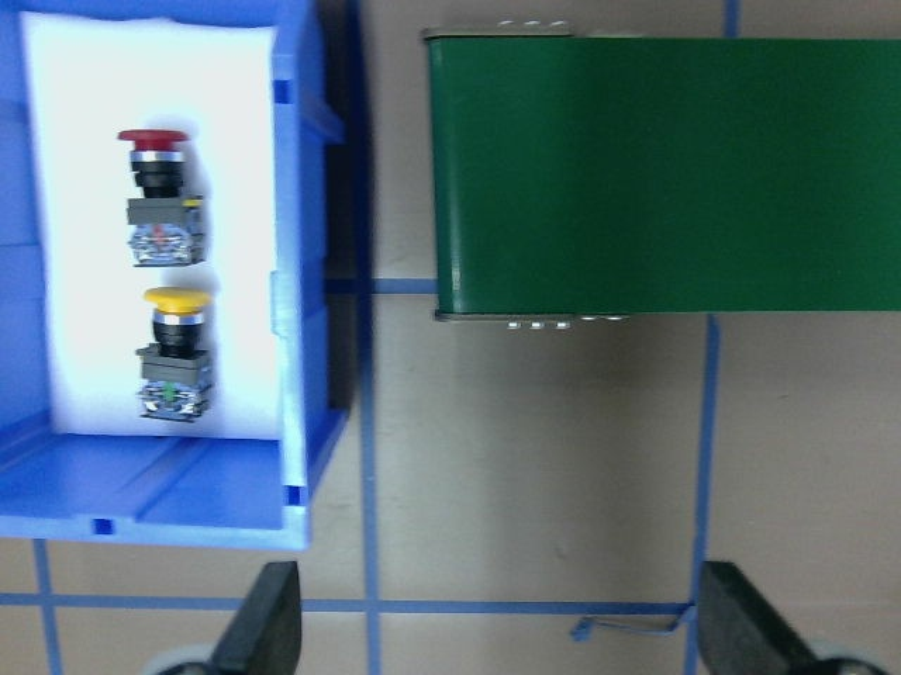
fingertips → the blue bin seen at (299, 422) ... 19.3 centimeters
